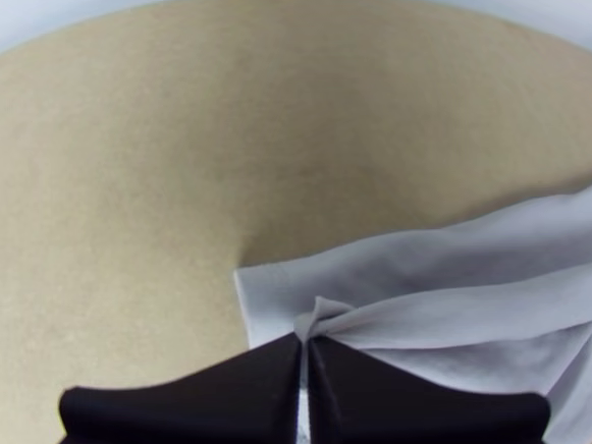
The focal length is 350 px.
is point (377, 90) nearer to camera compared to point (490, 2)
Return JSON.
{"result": true}
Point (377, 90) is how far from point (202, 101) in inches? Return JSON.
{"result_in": 4.0}
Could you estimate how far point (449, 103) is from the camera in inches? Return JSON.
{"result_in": 8.3}
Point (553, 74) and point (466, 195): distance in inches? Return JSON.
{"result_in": 9.0}
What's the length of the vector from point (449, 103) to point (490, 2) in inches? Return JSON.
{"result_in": 8.0}
